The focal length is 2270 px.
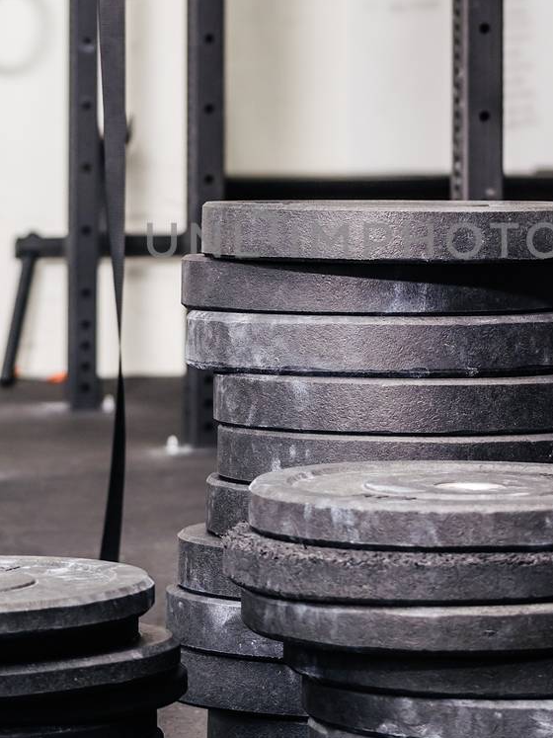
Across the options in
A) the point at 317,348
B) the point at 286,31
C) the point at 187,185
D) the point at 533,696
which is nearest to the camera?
the point at 533,696

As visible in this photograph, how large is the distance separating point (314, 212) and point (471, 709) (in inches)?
27.5

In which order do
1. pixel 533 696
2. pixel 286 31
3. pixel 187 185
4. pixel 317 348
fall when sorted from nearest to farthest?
pixel 533 696 < pixel 317 348 < pixel 187 185 < pixel 286 31

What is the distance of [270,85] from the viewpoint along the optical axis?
732 cm

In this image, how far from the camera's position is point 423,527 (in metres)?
2.23

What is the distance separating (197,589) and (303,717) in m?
0.24

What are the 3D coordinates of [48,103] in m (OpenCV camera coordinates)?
(-0.68, -0.79, 6.77)

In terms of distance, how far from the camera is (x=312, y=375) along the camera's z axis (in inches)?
107

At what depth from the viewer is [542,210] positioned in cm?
275

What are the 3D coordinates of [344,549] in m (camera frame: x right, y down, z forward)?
(0.07, 0.18, 2.28)

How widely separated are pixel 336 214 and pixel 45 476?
269 cm

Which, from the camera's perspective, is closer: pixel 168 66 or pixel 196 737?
pixel 196 737

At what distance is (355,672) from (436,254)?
0.57 meters

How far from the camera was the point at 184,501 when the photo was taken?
4944mm

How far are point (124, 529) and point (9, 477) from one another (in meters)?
0.73

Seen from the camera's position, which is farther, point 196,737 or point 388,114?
point 388,114

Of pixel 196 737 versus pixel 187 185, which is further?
pixel 187 185

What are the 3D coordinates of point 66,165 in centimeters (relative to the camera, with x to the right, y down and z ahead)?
(-62, -60, 669)

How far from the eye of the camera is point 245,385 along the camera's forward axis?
2.76 meters

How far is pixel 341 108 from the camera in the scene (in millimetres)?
7390

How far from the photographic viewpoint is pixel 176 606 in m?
2.89

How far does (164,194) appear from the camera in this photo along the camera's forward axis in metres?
6.70

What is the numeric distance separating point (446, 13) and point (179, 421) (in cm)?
208
